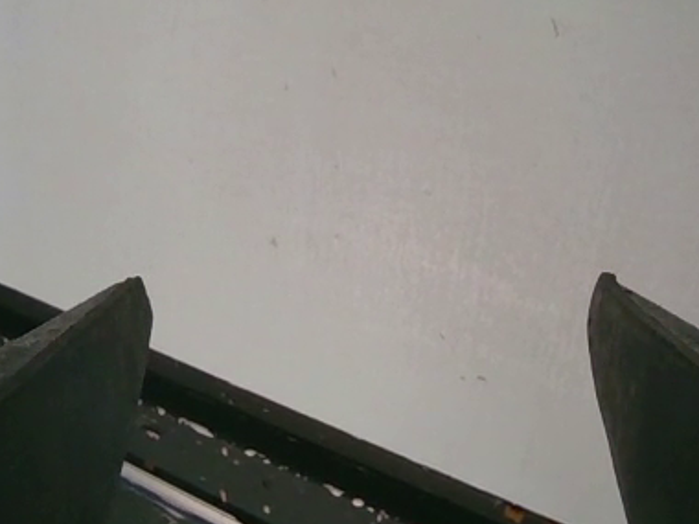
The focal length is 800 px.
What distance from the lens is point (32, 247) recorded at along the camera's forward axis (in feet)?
1.59

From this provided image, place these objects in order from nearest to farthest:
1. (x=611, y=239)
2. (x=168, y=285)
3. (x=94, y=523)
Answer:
(x=94, y=523)
(x=611, y=239)
(x=168, y=285)

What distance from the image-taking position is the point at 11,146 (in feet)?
1.53

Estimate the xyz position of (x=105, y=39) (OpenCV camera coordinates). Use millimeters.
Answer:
(-126, -116, 408)

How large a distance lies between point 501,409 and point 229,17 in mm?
218

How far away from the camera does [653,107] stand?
0.28 metres

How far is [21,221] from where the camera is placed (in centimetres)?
48.3

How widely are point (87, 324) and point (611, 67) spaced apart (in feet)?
0.76

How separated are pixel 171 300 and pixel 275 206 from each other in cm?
9.4

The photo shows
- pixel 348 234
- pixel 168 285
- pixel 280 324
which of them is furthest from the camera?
pixel 168 285

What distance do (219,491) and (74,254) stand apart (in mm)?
160

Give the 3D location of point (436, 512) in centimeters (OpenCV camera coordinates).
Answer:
(4.3, 12.2, 39.7)

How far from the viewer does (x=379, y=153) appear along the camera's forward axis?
1.139 feet

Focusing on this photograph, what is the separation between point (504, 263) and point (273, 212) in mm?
118

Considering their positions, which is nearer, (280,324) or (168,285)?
(280,324)

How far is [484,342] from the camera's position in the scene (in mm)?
349

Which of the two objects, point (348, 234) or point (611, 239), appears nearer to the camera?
point (611, 239)

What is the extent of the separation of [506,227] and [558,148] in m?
0.04

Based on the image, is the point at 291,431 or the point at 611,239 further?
the point at 291,431

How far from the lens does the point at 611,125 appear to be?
294mm

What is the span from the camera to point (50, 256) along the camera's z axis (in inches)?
18.80

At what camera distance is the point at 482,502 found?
38.0cm

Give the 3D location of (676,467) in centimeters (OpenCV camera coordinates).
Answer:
(4.4, 2.8, 10.7)
